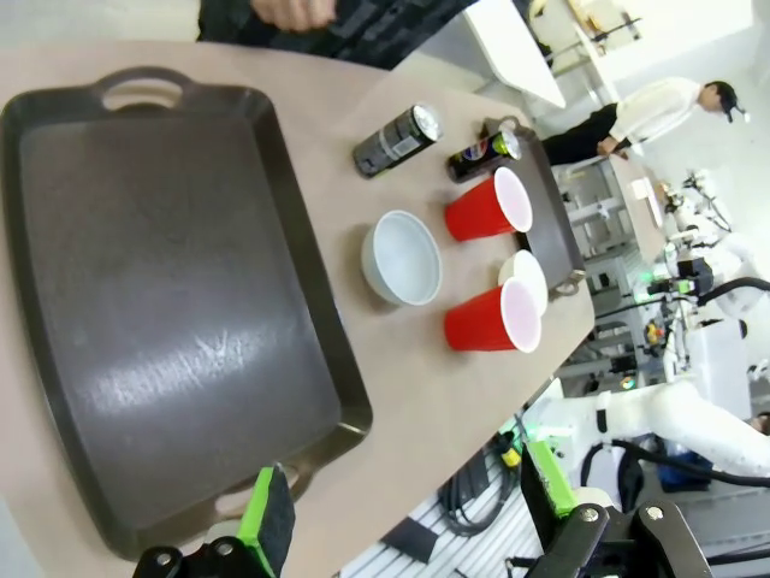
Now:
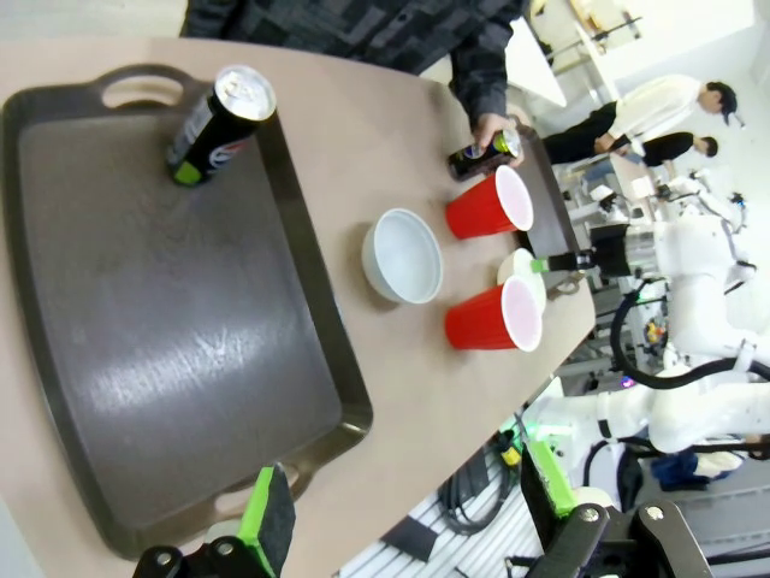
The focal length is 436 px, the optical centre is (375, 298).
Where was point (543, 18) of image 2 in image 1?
[542, 20]
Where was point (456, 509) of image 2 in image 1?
[456, 511]
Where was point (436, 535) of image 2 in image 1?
[436, 536]
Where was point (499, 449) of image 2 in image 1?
[499, 451]
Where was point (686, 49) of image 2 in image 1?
[685, 50]
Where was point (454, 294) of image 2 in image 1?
[453, 296]
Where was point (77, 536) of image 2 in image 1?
[78, 536]
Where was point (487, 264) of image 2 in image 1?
[488, 266]
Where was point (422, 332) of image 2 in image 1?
[422, 334]
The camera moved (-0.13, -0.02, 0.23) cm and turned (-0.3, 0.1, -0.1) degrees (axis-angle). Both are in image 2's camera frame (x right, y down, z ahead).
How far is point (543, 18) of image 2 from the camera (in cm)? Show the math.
Match in image 1: (542, 20)
Lens distortion: too large to triangulate
Estimated depth ~ 443.8 cm
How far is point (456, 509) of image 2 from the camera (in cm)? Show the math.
Match in image 1: (456, 511)
Lens distortion: too large to triangulate
Estimated depth ~ 76.7 cm
